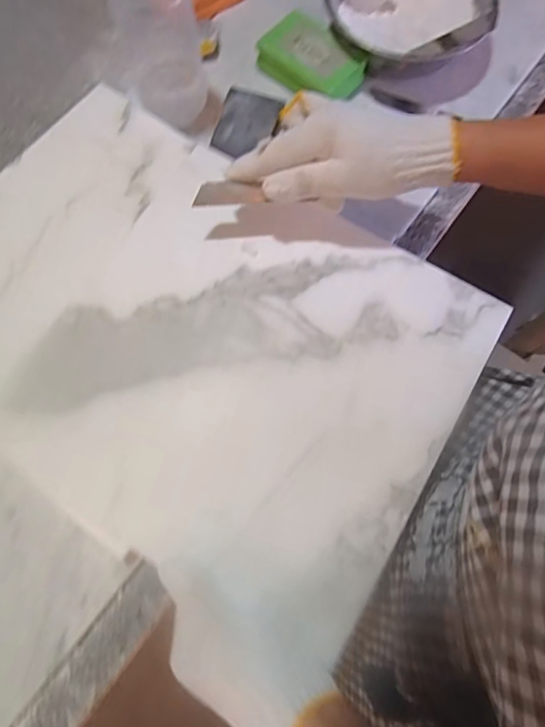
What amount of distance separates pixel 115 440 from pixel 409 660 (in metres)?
0.28

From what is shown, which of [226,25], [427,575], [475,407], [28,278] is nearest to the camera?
[427,575]

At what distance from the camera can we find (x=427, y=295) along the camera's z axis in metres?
0.39

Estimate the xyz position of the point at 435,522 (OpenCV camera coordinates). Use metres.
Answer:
(0.125, 0.121, 0.378)

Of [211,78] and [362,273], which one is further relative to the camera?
[211,78]

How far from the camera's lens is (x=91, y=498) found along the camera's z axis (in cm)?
35.2

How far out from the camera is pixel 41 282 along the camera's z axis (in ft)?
1.31

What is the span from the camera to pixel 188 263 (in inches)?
15.92

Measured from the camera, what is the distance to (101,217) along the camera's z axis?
1.393 feet

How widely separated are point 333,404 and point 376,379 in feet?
0.12

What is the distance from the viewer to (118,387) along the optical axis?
37.6 centimetres

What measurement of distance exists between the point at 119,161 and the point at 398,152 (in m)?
0.25

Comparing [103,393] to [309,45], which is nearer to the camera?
[103,393]

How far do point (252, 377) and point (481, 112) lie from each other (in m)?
0.36

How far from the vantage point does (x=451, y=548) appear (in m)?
0.35

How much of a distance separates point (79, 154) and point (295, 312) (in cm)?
24.8

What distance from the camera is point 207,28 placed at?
0.49m

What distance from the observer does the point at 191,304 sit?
0.39 meters

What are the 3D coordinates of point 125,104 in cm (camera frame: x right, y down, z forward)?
(-13.8, -24.3, 46.0)

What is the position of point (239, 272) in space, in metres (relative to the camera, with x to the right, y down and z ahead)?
(-0.027, -0.074, 0.400)

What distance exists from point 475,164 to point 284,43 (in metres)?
0.25

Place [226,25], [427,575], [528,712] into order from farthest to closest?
[226,25] → [427,575] → [528,712]

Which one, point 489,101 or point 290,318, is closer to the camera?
point 290,318
